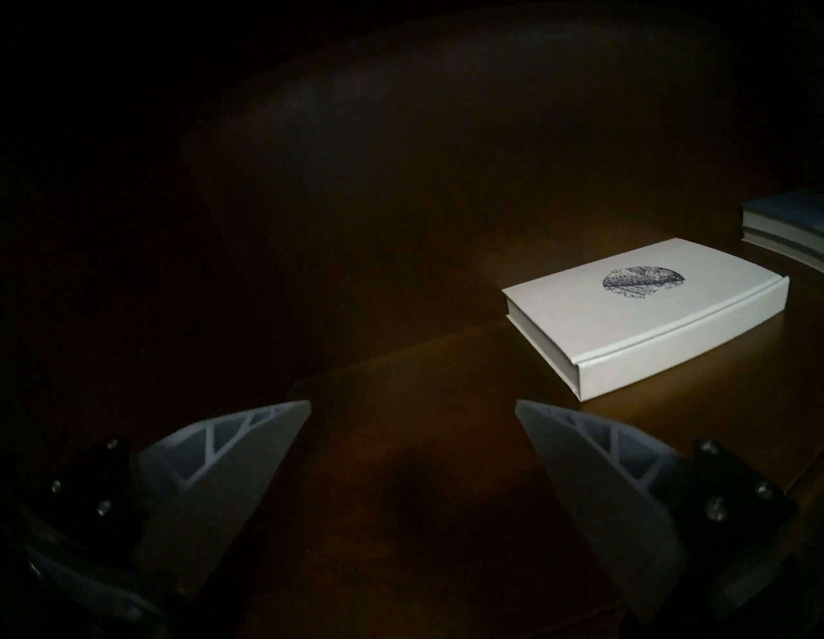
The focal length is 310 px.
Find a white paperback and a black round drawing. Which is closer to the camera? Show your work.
White paperback: pixel (610, 322), depth: about 22.8 cm
Black round drawing: pixel (636, 282), depth: about 26.7 cm
Compare the depths: 22.8 < 26.7
Closer to the camera: white paperback
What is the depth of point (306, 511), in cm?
20.0
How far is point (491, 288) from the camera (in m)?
0.34
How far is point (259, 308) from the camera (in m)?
0.33
